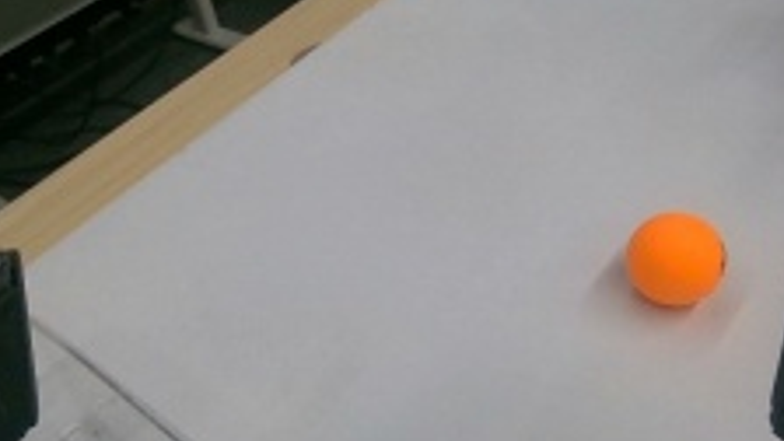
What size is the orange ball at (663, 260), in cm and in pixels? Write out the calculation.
Physical span ≈ 3.9 cm
Opposite edges: (628, 260), (726, 260)
Span in pixels = 726 - 628 = 98 px
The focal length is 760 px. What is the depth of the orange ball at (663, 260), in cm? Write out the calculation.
Distance = focal length × physical span / span in pixels = 760 × 3.9 / 98 = 30.2 cm
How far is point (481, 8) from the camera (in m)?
0.572
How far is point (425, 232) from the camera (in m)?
0.407
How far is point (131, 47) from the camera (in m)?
2.113
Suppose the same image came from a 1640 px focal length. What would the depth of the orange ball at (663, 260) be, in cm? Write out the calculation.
Distance = focal length × physical span / span in pixels = 1640 × 3.9 / 98 = 65.3 cm
